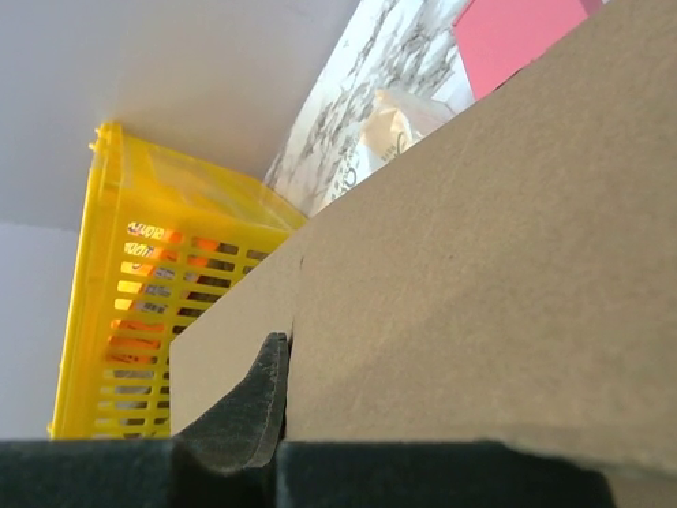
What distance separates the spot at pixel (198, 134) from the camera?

Approx. 761 millimetres

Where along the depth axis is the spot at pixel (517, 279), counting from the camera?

Approx. 84 millimetres

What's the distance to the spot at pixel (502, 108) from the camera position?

Approx. 103 millimetres

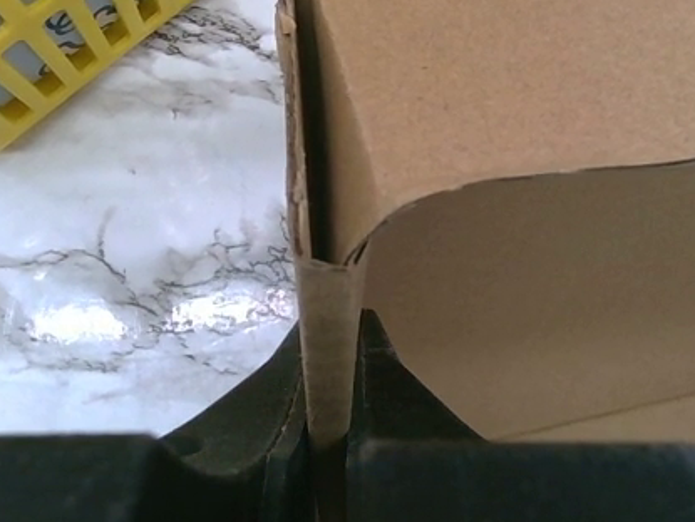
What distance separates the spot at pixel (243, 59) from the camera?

Approx. 256 millimetres

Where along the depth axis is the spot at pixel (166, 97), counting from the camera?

Approx. 250 millimetres

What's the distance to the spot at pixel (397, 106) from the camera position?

Approx. 78 millimetres

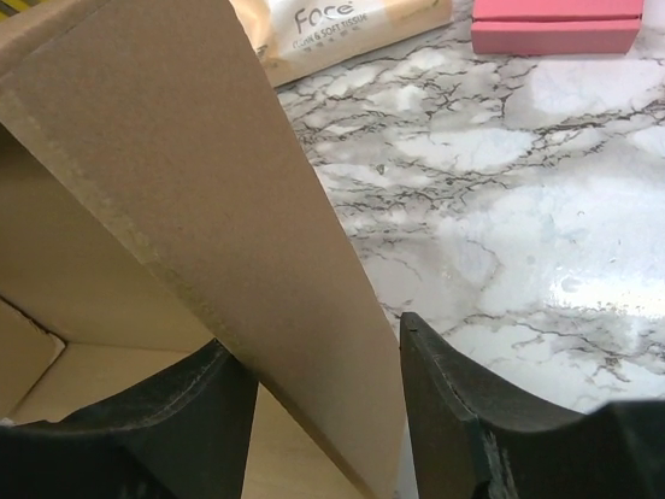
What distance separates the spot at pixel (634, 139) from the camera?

Approx. 237 millimetres

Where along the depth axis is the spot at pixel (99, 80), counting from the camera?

Approx. 74 millimetres

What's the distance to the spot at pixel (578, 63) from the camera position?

Approx. 253 millimetres

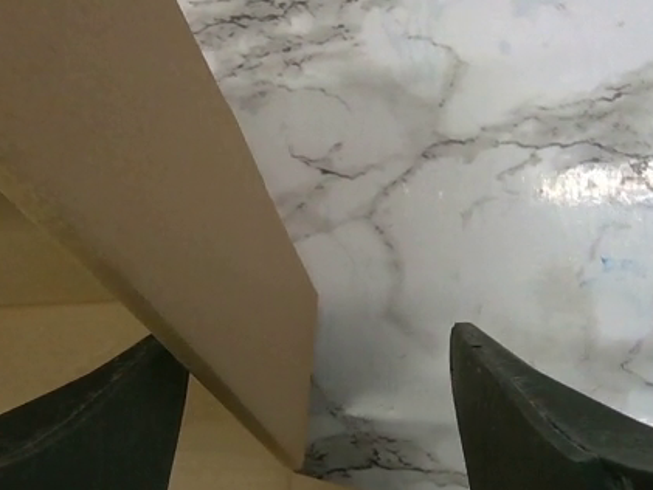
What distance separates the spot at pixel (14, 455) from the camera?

Approx. 75 millimetres

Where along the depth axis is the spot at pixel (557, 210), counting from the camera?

Approx. 206 millimetres

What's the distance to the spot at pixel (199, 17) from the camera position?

Approx. 243 millimetres

